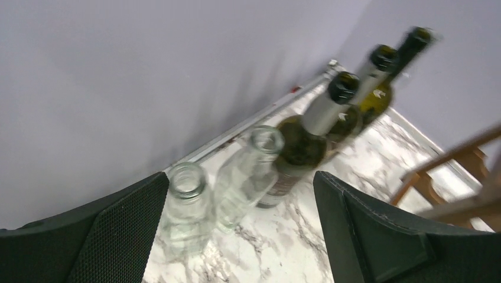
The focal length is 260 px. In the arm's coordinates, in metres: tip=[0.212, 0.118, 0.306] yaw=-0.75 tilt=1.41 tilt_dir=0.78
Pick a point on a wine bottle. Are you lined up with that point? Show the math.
Wine bottle: pixel (303, 129)
Going straight down, the gripper lands at: (204, 252)
Offset right in the picture ≈ 0.082 m
Offset up in the picture ≈ 0.097 m
Picture right, in the arm's axes = (cos(yaw), sin(yaw)) = (cos(-0.75), sin(-0.75)) = (0.732, -0.682)
Picture up, in the arm's axes = (-sin(yaw), cos(yaw)) = (0.682, 0.732)
Move = offset right × picture right + offset up × picture up = 0.082 × (0.732, -0.682) + 0.097 × (0.682, 0.732) = (0.126, 0.015) m
New position = tip + move = (0.212, 0.118) + (0.126, 0.015) = (0.338, 0.133) m
Length of the move = √(0.126² + 0.015²) = 0.127 m
Lined up (within 0.02 m)? 0.127 ≥ 0.02, so no
